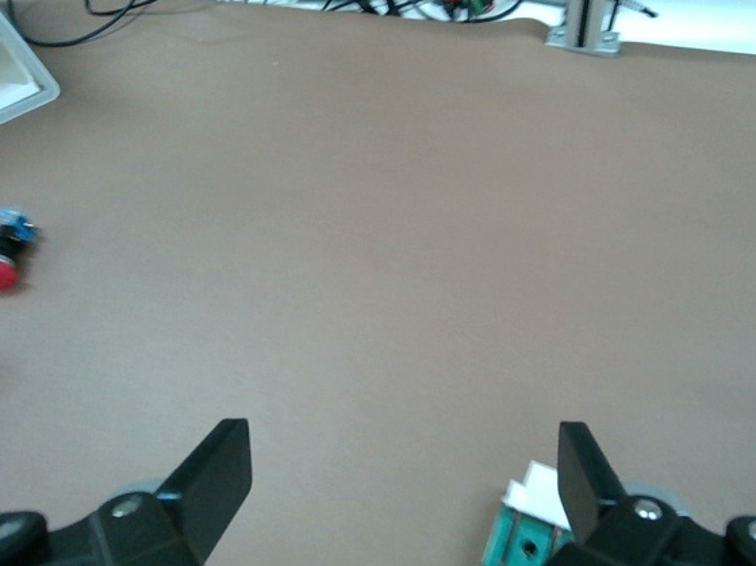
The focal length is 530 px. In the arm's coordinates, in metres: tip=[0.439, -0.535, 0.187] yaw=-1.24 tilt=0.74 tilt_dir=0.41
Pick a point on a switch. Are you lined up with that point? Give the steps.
Switch: pixel (528, 531)
Going straight down, the gripper lands at: (449, 547)
Gap right in the picture ~ 0.046 m
Gap up in the picture ~ 0.000 m
Picture right, in the arm's axes = (cos(yaw), sin(yaw)) = (cos(-1.24), sin(-1.24)) = (0.325, -0.946)
Picture up, in the arm's axes = (-sin(yaw), cos(yaw)) = (0.946, 0.325)
Move = gap right * picture right + gap up * picture up = 0.046 * (0.325, -0.946) + 0.000 * (0.946, 0.325) = (0.015, -0.044) m
Goal = tip + move = (0.439, -0.535) + (0.015, -0.044) = (0.454, -0.579) m
Length of the move = sqrt(0.015**2 + (-0.044)**2) = 0.046 m
Lined up (within 0.02 m)? 0.046 >= 0.02, so no
